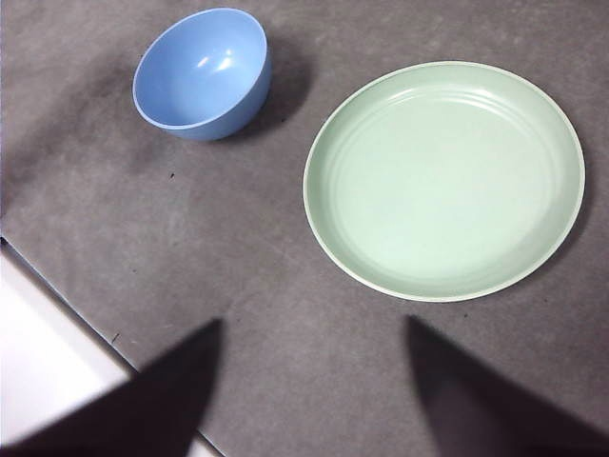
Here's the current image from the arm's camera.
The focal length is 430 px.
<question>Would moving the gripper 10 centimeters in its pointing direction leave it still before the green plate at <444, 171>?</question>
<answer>Yes.</answer>
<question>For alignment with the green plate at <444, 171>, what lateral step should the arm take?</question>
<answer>Right by 10.6 centimeters.</answer>
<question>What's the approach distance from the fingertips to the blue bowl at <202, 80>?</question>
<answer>About 37.3 centimeters.</answer>
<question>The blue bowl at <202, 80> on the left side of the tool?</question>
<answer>Yes.</answer>
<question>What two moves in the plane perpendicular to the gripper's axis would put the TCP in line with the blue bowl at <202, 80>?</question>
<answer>Left by 11.5 centimeters; up by 5.2 centimeters.</answer>
